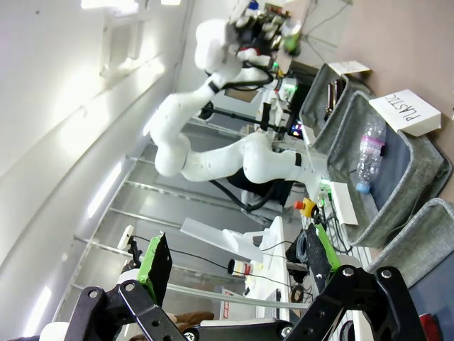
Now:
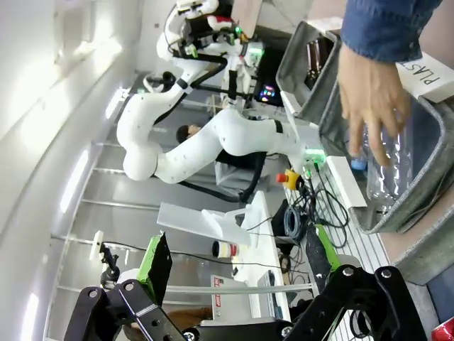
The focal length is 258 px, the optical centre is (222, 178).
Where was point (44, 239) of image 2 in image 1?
[66, 239]
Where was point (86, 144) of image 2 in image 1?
[121, 156]
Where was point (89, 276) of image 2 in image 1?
[104, 280]
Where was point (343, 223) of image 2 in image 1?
[347, 249]
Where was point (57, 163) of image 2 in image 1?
[90, 169]
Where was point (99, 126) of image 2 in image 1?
[135, 142]
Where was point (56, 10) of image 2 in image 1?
[106, 25]
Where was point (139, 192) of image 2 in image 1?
[165, 209]
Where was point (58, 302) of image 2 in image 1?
[70, 300]
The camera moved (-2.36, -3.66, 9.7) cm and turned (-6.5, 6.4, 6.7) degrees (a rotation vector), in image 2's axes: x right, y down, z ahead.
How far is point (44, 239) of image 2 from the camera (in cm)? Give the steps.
In image 1: (66, 239)
Lens distortion: too large to triangulate
Depth ≈ 232.9 cm
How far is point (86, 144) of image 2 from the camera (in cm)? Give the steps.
In image 1: (121, 156)
Lens distortion: too large to triangulate
Depth ≈ 334.9 cm
